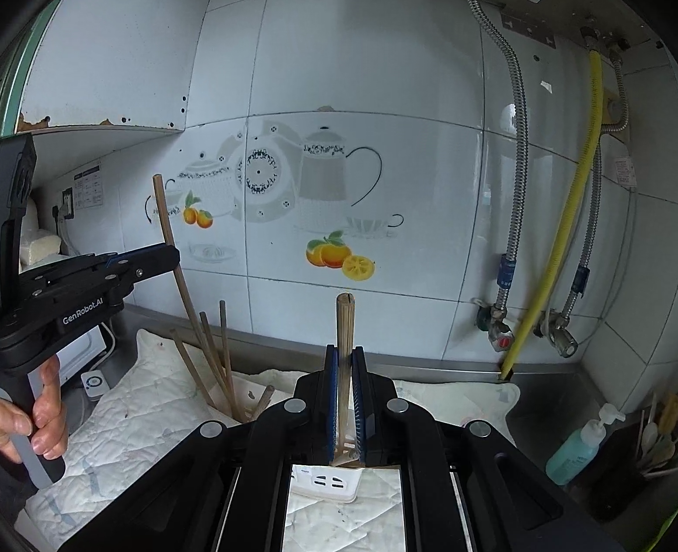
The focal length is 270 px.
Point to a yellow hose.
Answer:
[574, 199]

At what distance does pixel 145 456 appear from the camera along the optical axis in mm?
270

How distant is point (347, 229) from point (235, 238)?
177 mm

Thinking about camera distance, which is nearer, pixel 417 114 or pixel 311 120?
pixel 417 114

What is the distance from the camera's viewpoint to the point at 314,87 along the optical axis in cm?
30.3

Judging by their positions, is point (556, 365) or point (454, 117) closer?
point (454, 117)

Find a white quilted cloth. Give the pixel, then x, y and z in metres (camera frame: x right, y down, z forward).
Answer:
(136, 409), at (-0.382, 0.245, 0.352)

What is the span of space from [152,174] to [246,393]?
41.1 centimetres

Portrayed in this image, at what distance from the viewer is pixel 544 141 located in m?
0.267

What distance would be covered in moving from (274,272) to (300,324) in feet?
0.316

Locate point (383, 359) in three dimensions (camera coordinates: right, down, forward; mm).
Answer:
(72, 135, 416)

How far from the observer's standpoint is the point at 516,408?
1.275 ft

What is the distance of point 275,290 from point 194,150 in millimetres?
271

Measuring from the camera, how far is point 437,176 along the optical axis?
32.1cm

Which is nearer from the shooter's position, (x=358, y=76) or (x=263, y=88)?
(x=358, y=76)

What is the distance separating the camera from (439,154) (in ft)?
1.020

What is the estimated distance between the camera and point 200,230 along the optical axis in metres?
0.404

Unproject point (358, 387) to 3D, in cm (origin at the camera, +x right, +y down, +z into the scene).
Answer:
(0.7, 3.9, 9.0)

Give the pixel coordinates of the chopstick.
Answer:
(167, 225)

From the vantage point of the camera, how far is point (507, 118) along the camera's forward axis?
27.1 centimetres
